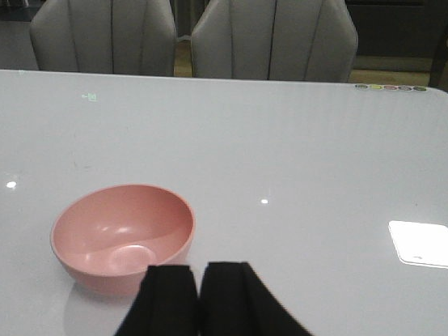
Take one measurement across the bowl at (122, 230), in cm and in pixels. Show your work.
Actual span: about 13.0 cm
Opposite edges: (67, 271), (181, 198)
Span in the image = sqrt((181 - 67)^2 + (271 - 198)^2) = 135 px
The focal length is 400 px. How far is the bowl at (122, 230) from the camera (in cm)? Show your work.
Depth = focal length * actual span / span in the image = 400 * 13.0 / 135 = 38.5 cm
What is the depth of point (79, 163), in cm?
58.6
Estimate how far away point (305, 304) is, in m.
0.37
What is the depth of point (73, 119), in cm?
71.4
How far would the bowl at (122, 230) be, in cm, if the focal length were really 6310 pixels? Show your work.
Depth = focal length * actual span / span in the image = 6310 * 13.0 / 135 = 607.6 cm
